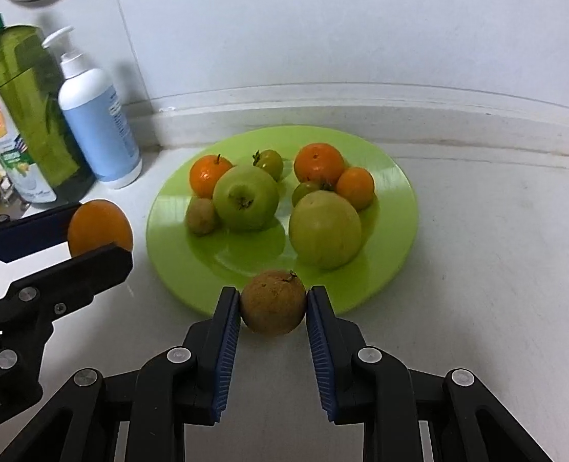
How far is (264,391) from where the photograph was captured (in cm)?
17.3

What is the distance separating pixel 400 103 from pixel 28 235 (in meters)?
0.335

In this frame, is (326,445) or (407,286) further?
(407,286)

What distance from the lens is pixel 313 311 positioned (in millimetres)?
105

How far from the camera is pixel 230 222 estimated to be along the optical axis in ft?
0.771

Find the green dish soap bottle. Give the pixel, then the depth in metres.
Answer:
(13, 114), 0.210 metres

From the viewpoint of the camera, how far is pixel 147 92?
326 mm

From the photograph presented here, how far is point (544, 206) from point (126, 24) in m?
0.482

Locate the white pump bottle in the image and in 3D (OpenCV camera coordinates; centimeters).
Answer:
(97,125), at (-18.4, -10.2, 25.9)

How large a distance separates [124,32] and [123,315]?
0.962ft

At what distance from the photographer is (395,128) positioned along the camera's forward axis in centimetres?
31.3

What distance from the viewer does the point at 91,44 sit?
0.273m

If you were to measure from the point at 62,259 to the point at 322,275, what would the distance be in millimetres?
250

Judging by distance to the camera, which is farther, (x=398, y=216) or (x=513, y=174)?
(x=513, y=174)

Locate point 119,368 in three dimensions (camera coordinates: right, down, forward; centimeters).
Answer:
(-11.4, 9.8, 18.5)

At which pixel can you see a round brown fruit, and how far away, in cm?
(272, 302), 11.1 cm

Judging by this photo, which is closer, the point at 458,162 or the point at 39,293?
the point at 39,293

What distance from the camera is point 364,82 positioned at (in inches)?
11.62

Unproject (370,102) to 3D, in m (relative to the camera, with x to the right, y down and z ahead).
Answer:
(0.090, -0.133, 0.301)

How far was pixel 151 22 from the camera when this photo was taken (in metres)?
0.258
